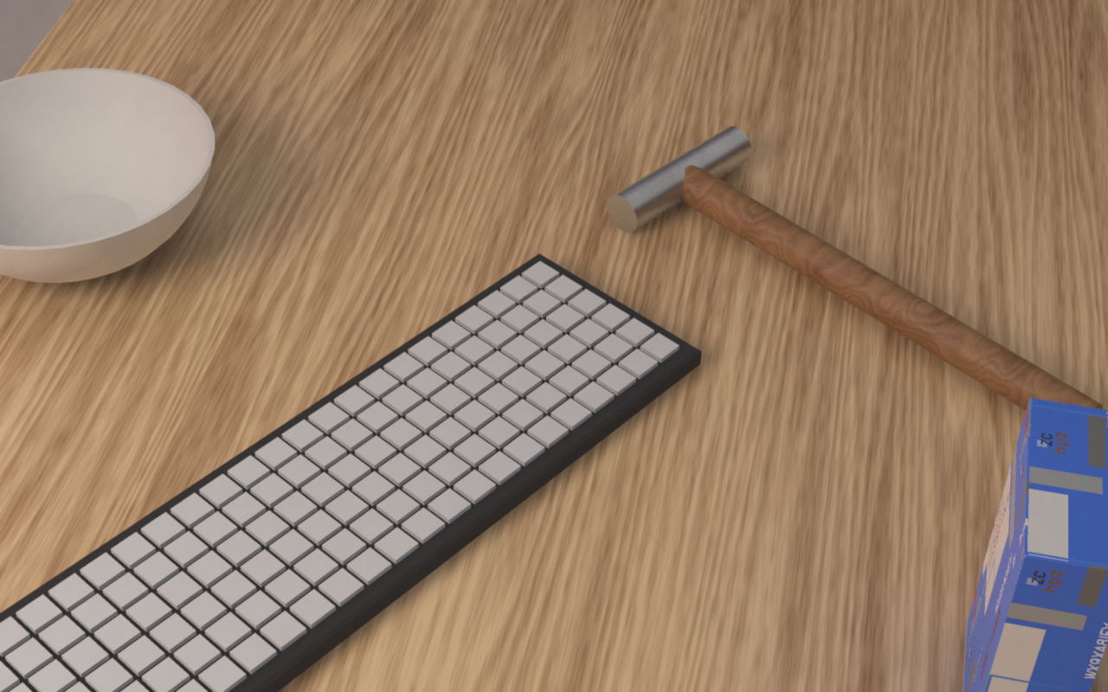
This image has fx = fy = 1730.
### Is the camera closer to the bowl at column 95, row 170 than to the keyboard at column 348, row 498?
no

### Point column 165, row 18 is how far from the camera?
128.9 centimeters

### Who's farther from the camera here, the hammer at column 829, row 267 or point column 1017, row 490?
the hammer at column 829, row 267

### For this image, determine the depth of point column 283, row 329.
103.5 centimeters

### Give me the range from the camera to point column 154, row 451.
96.0 centimeters

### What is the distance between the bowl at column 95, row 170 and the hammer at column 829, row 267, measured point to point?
47.9 centimeters

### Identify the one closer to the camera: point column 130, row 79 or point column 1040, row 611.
point column 1040, row 611

